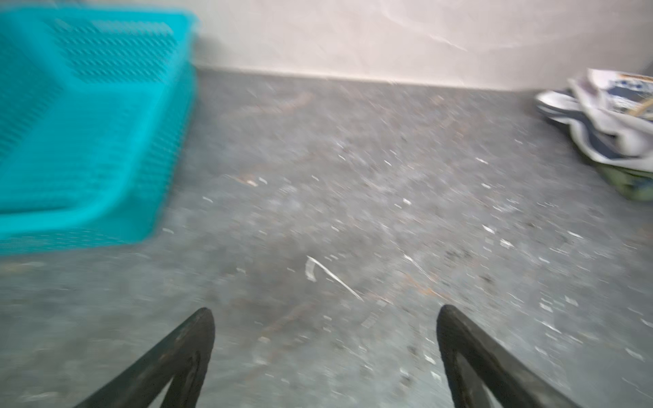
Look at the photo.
**how much further is the spot at pixel (248, 27) than the spot at pixel (589, 348) from the cam
1) 7 in
2) 13 in
3) 4 in**
1

**Tell me the distance between the camera and the spot at pixel (508, 210).
1) 24 in
2) 13 in
3) 46 in**
2

**Am I right that the spot at pixel (452, 161) is closer to the camera than the spot at pixel (339, 187), or not?
1) No
2) Yes**
1

**How distant is the spot at pixel (339, 187) from the spot at pixel (248, 27)?
1) 6 in
2) 13 in
3) 4 in
4) 9 in**
2

**For the spot at pixel (58, 284) and the spot at pixel (161, 42), whose distance to the camera is larger?
1) the spot at pixel (161, 42)
2) the spot at pixel (58, 284)**
1

**If I drew a straight line from the spot at pixel (508, 210) to the spot at pixel (161, 42), how long would it be?
1) 12 in
2) 6 in
3) 23 in
4) 43 in**
3

**How far does the spot at pixel (589, 348) sit from the spot at pixel (58, 284)?
1) 45 in
2) 96 in
3) 202 in
4) 21 in**
4

